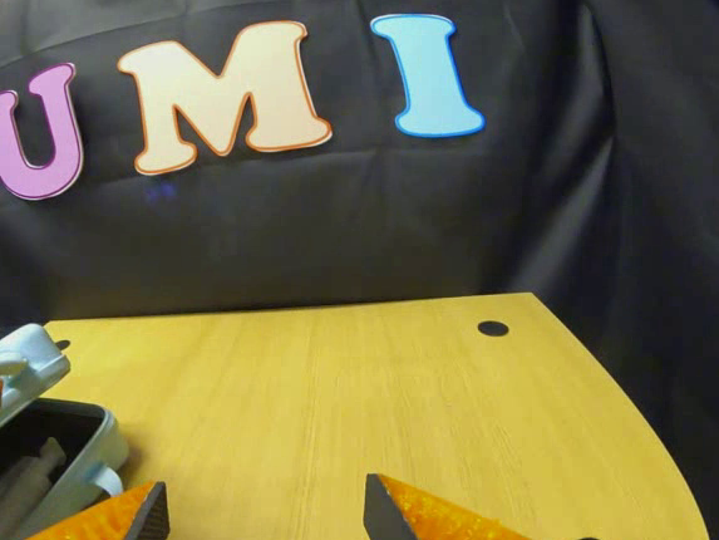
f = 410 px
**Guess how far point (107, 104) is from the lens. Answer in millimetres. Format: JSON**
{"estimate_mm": 622}

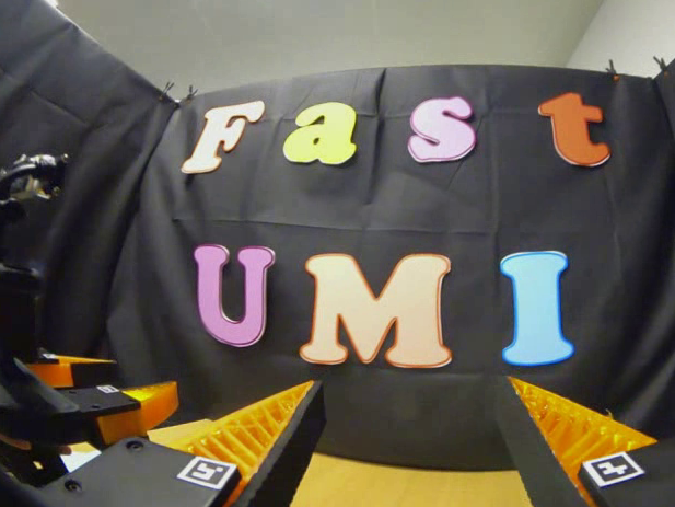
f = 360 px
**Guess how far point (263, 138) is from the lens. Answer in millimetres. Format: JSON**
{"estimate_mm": 1138}

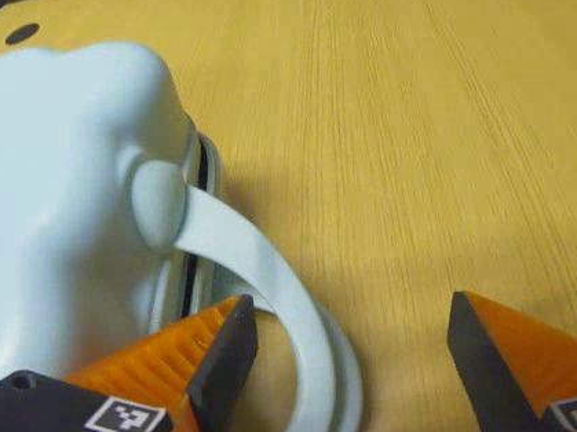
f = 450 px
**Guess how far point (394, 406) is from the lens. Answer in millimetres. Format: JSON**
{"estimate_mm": 209}

